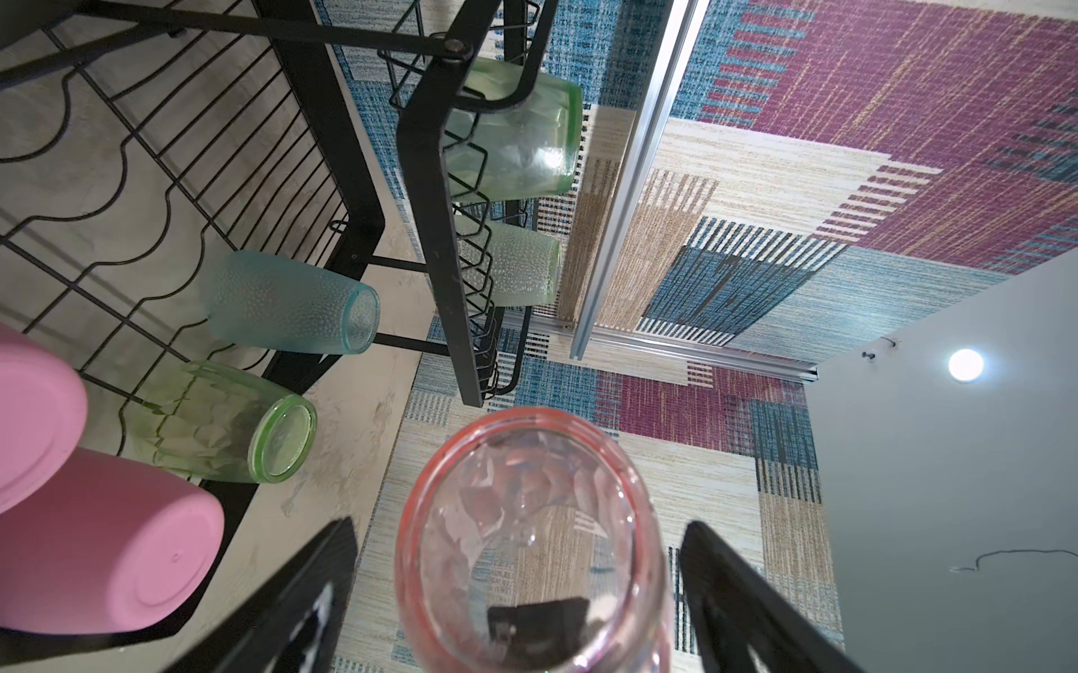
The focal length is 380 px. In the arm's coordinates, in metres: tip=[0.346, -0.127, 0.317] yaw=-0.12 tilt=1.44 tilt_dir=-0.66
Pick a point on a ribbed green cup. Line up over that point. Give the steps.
Ribbed green cup: pixel (222, 431)
Where the gripper would land: left of the image
Error right in the image ≈ 0.047 m
Error up in the image ≈ -0.156 m
Image right, in the arm's axes = (cos(yaw), sin(yaw)) = (cos(-0.12), sin(-0.12)) = (0.993, -0.120)
Image up, in the arm's axes = (-sin(yaw), cos(yaw)) = (0.120, 0.993)
Move = error right × image right + error up × image up = 0.047 × (0.993, -0.120) + (-0.156) × (0.120, 0.993) = (0.028, -0.161) m
Goal = tip + move = (0.346, -0.127) + (0.028, -0.161) = (0.374, -0.288) m
Distance to move = √(0.028² + (-0.161)²) = 0.163 m
Already lined up (within 0.02 m)? 0.163 ≥ 0.02, so no
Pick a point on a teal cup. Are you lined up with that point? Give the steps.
Teal cup: pixel (292, 303)
Where the gripper would land: left of the image
Error right in the image ≈ 0.142 m
Error up in the image ≈ -0.139 m
Image right, in the arm's axes = (cos(yaw), sin(yaw)) = (cos(-0.12), sin(-0.12)) = (0.993, -0.120)
Image up, in the arm's axes = (-sin(yaw), cos(yaw)) = (0.120, 0.993)
Move = error right × image right + error up × image up = 0.142 × (0.993, -0.120) + (-0.139) × (0.120, 0.993) = (0.124, -0.155) m
Goal = tip + move = (0.346, -0.127) + (0.124, -0.155) = (0.470, -0.282) m
Distance to move = √(0.124² + (-0.155)²) = 0.198 m
Lined up (within 0.02 m)? 0.198 ≥ 0.02, so no
